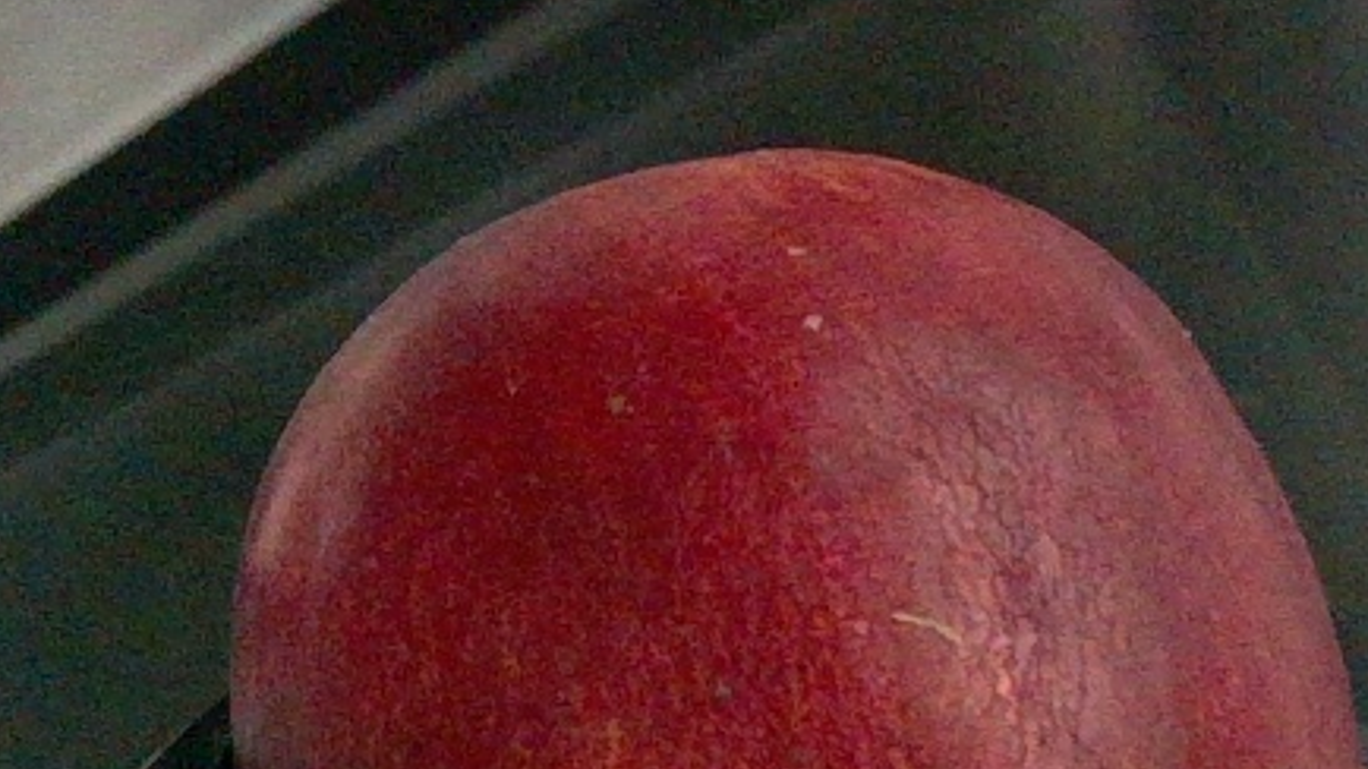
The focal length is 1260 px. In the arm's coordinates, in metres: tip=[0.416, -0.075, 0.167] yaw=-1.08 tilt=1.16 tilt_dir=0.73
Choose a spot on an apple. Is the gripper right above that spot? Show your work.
Apple: pixel (799, 647)
Spot straight below the gripper: (770, 719)
Error right in the picture ≈ 0.018 m
Error up in the picture ≈ -0.011 m, ignoring height (the point only appears above the landing spot because of the viewpoint)
Picture right, in the arm's axes = (cos(yaw), sin(yaw)) = (cos(-1.08), sin(-1.08)) = (0.471, -0.882)
Picture up, in the arm's axes = (-sin(yaw), cos(yaw)) = (0.882, 0.471)
Move = error right × picture right + error up × picture up = 0.018 × (0.471, -0.882) + (-0.011) × (0.882, 0.471) = (-0.001, -0.021) m
Goal = tip + move = (0.416, -0.075) + (-0.001, -0.021) = (0.415, -0.096) m
Distance to move = √((-0.001)² + (-0.021)²) = 0.021 m
Lined up (within 0.02 m)? 0.021 ≥ 0.02, so no
